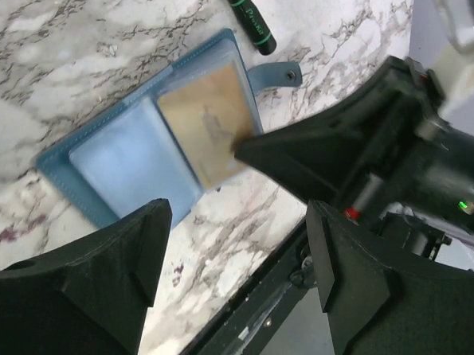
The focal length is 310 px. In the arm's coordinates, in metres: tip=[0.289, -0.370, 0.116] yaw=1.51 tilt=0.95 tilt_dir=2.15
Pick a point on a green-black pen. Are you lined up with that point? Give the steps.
Green-black pen: pixel (248, 14)
Where the gripper would land if it went straight down: (148, 167)
Error right in the image ~ 0.091 m
Error up in the image ~ 0.094 m
Image right, in the arm's axes = (cos(yaw), sin(yaw)) = (cos(1.51), sin(1.51)) = (0.061, 0.998)
Image up, in the arm's axes = (-sin(yaw), cos(yaw)) = (-0.998, 0.061)
Move = error right * image right + error up * image up = 0.091 * (0.061, 0.998) + 0.094 * (-0.998, 0.061) = (-0.088, 0.097) m
New position = tip + move = (0.289, -0.370) + (-0.088, 0.097) = (0.201, -0.273) m
Length of the move = sqrt((-0.088)**2 + 0.097**2) = 0.131 m
Lined up (within 0.02 m)? 0.131 >= 0.02, so no
